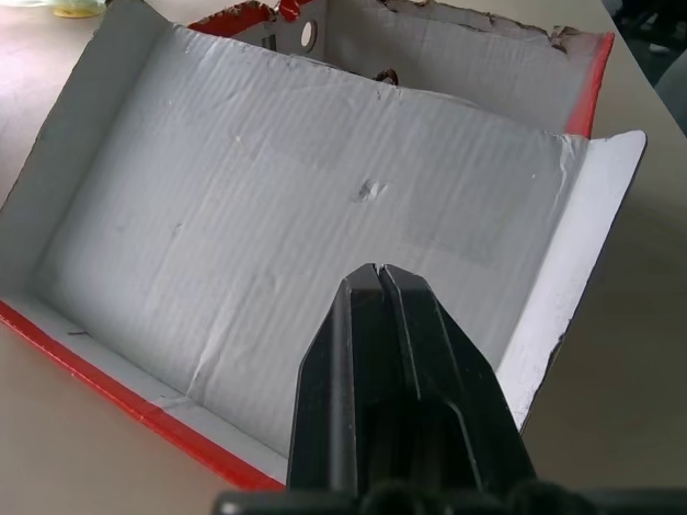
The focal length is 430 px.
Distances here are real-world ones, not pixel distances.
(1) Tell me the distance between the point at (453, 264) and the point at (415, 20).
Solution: 186 mm
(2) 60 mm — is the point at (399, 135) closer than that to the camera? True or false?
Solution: False
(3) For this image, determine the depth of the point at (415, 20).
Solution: 251 mm
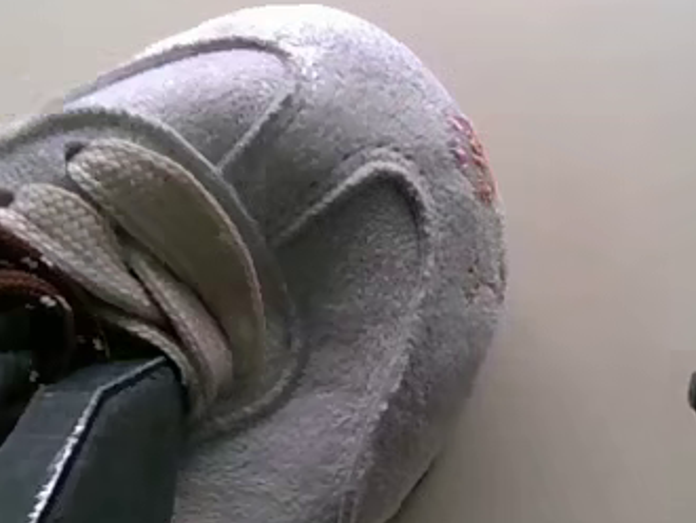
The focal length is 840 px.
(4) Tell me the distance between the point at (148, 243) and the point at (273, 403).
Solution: 26 mm
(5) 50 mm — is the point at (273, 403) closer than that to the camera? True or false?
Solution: False
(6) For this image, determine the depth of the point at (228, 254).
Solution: 105 mm
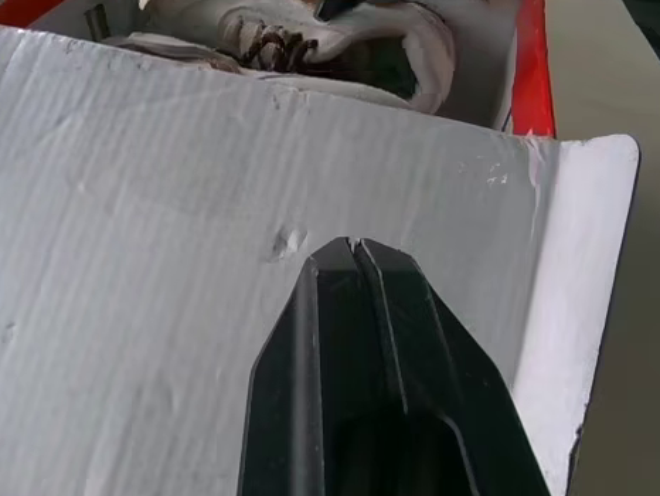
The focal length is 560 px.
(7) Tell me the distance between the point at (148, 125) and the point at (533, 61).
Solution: 136 mm
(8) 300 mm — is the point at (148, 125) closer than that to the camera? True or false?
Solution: True
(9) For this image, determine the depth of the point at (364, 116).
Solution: 153 mm
